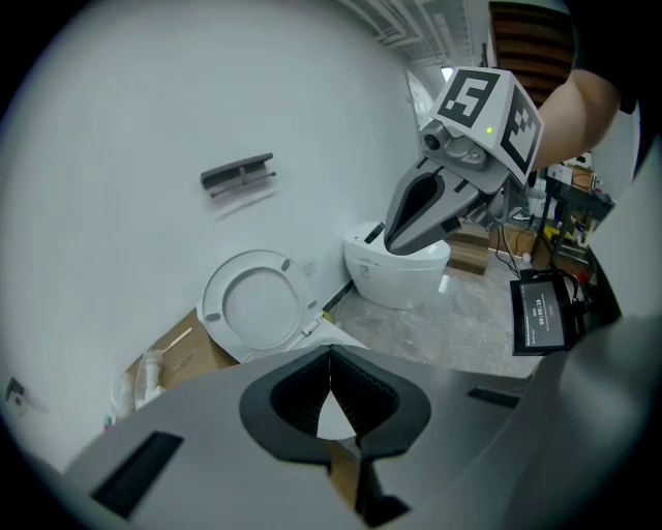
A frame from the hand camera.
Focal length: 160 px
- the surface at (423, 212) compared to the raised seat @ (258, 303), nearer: the surface at (423, 212)
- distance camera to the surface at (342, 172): 98.1 cm
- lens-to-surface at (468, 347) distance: 71.6 cm
